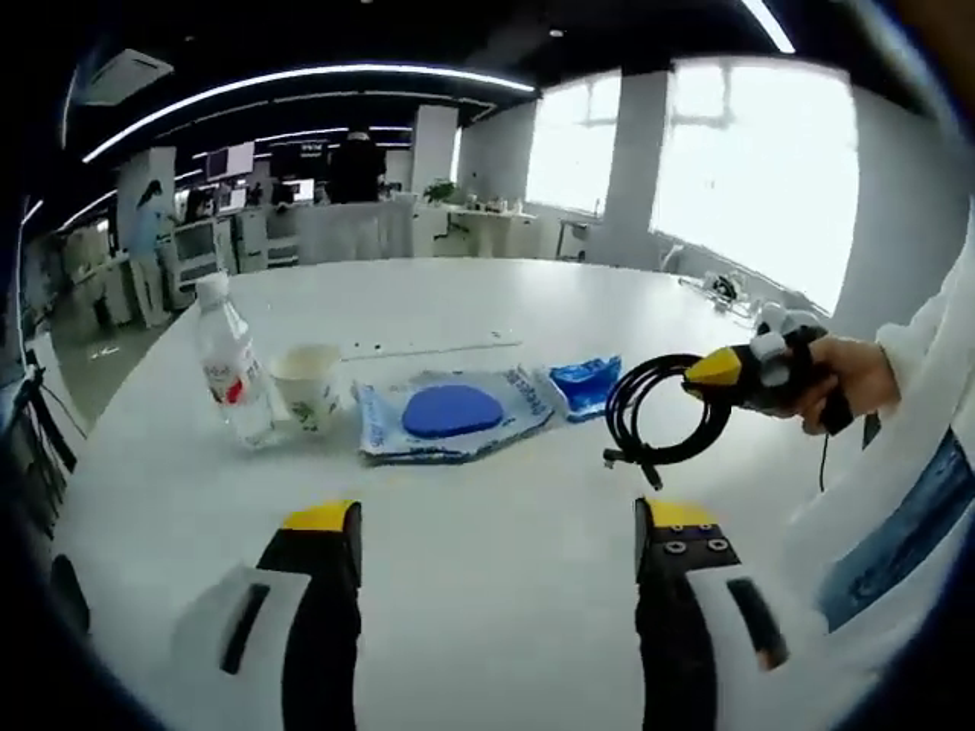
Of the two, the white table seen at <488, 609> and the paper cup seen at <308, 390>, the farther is the paper cup.
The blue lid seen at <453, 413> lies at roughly 33.8 centimeters from the camera.
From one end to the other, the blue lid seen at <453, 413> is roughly 10.9 centimeters.
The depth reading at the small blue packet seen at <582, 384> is 40.7 centimeters.
